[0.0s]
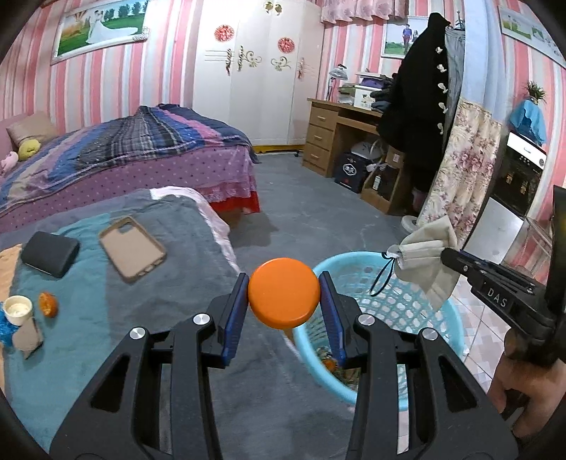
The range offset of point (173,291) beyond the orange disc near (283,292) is 5.0 inches.
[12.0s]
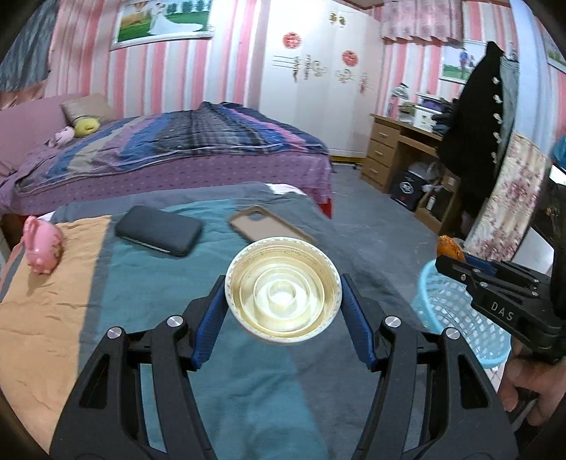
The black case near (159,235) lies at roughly 11.9 inches from the camera.
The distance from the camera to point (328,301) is 4.1 inches.
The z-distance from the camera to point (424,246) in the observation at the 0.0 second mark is 7.4 inches.
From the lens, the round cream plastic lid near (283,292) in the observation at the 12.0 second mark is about 4.4 inches away.
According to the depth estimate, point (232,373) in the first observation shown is 6.4 inches from the camera.
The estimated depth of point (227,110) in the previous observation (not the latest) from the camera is 79.8 inches.
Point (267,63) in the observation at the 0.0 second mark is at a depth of 76.1 inches.
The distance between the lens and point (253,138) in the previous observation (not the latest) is 93.6 inches.
